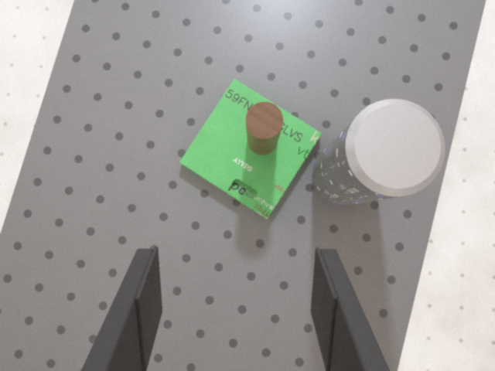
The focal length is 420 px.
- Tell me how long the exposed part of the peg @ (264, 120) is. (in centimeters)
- 7.0 centimeters
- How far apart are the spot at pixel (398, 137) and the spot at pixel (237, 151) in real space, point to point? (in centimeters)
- 15.2 centimeters
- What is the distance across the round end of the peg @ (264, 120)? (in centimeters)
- 2.5 centimeters
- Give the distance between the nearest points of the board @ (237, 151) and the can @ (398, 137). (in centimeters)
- 0.7 centimeters
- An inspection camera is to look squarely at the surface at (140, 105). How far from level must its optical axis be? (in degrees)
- 90 degrees
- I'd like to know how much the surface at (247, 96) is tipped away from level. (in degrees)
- 0 degrees
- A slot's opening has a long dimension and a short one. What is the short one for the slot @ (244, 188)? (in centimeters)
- 0.8 centimeters
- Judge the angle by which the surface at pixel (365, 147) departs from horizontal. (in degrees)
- 0 degrees
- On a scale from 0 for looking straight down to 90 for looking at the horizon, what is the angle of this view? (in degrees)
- 5 degrees
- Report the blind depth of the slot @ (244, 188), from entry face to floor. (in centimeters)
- 0.5 centimeters
